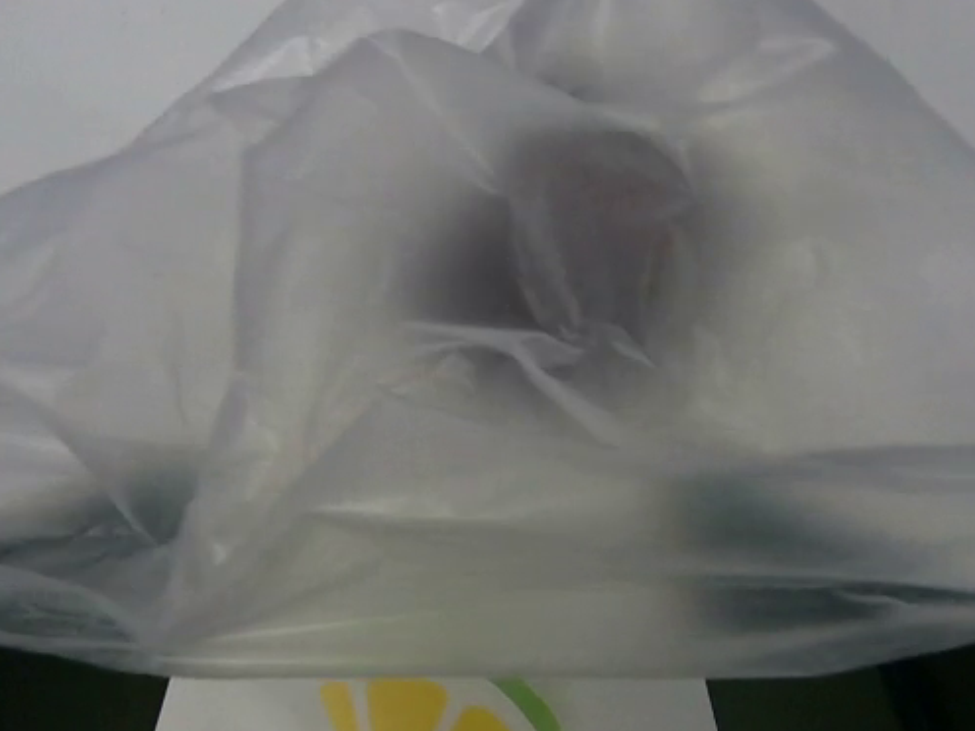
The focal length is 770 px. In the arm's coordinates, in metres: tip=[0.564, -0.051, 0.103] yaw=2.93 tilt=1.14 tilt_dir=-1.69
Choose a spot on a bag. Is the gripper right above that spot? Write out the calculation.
Bag: pixel (553, 317)
Where the gripper would land: (506, 502)
Offset right in the picture ≈ 0.014 m
Offset up in the picture ≈ 0.056 m
Picture right, in the arm's axes = (cos(yaw), sin(yaw)) = (cos(2.93), sin(2.93)) = (-0.978, 0.210)
Picture up, in the arm's axes = (-sin(yaw), cos(yaw)) = (-0.210, -0.978)
Move = offset right × picture right + offset up × picture up = 0.014 × (-0.978, 0.210) + 0.056 × (-0.210, -0.978) = (-0.025, -0.052) m
New position = tip + move = (0.564, -0.051) + (-0.025, -0.052) = (0.539, -0.103) m
Distance to move = √((-0.025)² + (-0.052)²) = 0.058 m
Lined up (within 0.02 m)? 0.058 ≥ 0.02, so no
